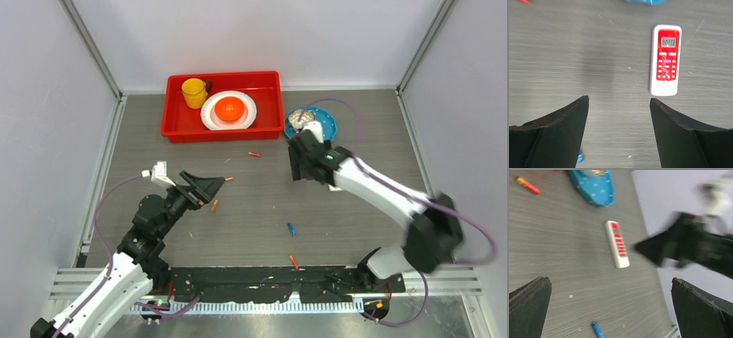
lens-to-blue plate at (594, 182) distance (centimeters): 56.5
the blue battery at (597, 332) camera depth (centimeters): 40.2
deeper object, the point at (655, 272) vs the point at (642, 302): point at (655, 272)
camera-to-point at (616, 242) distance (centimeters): 56.7
